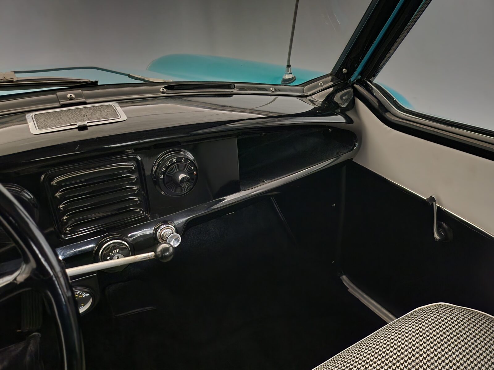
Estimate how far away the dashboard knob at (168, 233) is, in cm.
58.5
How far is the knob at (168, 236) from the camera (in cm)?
58.5
